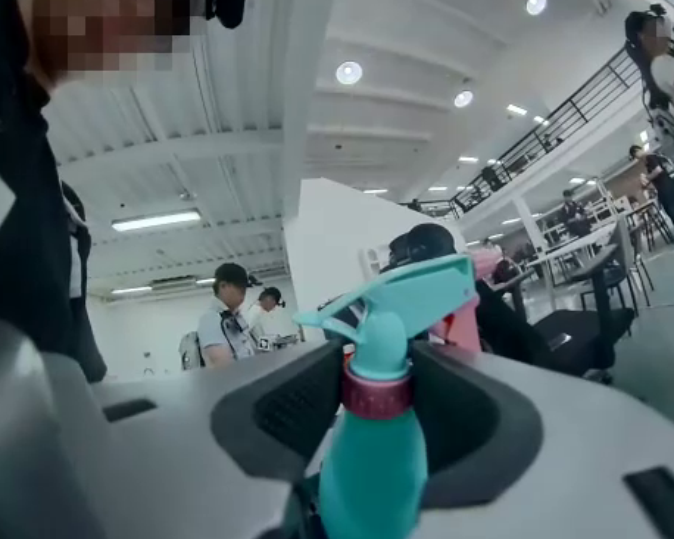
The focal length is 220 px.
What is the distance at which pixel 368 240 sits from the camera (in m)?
4.100

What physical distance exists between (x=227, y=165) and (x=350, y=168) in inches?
184.59

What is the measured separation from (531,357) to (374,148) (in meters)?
6.359

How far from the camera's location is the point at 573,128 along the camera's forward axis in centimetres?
265.4

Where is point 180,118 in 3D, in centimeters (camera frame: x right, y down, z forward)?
(-141.1, -121.4, 149.6)

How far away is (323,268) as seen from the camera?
3.538m

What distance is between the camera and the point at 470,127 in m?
4.723

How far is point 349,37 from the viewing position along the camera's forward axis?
2946mm

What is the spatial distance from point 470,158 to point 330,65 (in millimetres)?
4709

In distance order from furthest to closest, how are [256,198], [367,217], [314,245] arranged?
[367,217] → [314,245] → [256,198]

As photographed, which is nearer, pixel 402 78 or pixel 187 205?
pixel 187 205

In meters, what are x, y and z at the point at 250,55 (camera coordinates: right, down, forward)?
(-0.679, -1.449, 1.118)

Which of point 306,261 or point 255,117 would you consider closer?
point 255,117

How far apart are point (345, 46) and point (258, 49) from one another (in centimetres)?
360.9

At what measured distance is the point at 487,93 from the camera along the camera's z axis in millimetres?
3919

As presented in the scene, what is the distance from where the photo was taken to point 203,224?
11.427ft

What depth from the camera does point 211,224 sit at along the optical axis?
325.5 cm
